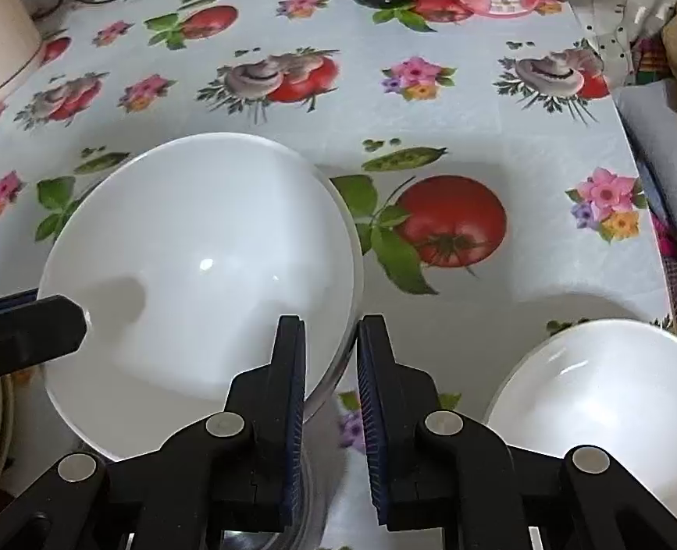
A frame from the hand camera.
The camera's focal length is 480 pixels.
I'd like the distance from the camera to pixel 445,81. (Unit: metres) approximately 0.338 metres
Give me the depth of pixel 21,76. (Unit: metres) approximately 0.457 metres
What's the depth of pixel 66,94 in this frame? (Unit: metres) approximately 0.422 metres
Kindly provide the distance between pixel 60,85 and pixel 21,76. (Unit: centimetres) approximately 9.0 centimetres
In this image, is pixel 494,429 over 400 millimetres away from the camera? no
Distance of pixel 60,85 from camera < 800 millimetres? yes
